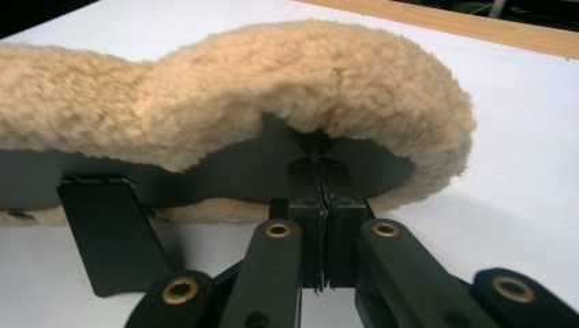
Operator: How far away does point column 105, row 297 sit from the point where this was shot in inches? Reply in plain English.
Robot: Estimated at 6.3 in.
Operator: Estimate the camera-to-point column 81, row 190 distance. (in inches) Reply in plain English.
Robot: About 4.8 in from the camera.
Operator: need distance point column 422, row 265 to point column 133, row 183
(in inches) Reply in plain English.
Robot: Best guess: 4.7 in.
